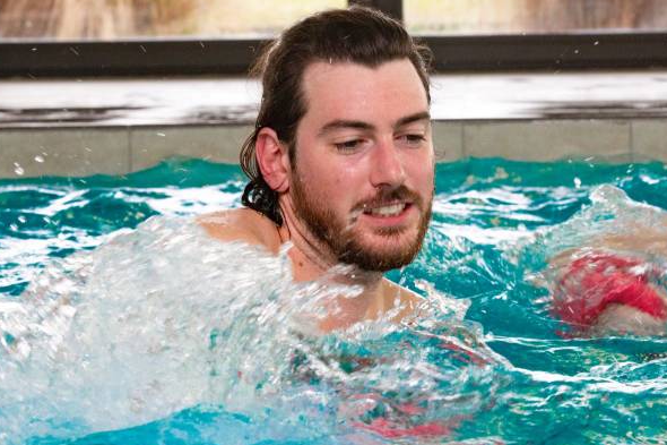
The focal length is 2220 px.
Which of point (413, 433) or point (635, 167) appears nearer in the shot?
point (413, 433)

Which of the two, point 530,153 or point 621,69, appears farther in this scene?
point 621,69

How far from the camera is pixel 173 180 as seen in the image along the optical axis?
864 centimetres

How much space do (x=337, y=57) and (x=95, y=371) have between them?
31.8 inches

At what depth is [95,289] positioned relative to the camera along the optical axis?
439 centimetres

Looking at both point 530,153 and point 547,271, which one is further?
point 530,153

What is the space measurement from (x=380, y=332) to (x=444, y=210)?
3201 mm

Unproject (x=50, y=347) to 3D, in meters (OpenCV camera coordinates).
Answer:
(-0.54, 0.23, 4.19)

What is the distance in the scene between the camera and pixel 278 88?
450 centimetres

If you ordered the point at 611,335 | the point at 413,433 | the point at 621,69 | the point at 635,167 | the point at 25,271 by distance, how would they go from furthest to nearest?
the point at 621,69
the point at 635,167
the point at 25,271
the point at 611,335
the point at 413,433

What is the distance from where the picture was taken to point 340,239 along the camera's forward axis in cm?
439

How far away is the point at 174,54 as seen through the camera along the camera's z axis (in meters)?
13.8

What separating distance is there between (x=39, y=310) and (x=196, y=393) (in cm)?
40

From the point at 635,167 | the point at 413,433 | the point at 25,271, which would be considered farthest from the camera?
the point at 635,167

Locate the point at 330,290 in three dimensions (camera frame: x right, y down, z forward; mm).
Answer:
(-6, 139, 4563)

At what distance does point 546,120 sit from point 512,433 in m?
5.08

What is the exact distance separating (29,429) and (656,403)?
1.25 meters

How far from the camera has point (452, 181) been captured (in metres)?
8.55

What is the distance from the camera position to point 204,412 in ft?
13.3

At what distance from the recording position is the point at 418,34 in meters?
14.0

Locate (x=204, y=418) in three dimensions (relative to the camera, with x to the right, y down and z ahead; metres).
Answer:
(-0.23, 0.35, 4.02)

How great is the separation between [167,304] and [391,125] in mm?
565

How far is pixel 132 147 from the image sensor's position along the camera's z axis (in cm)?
893
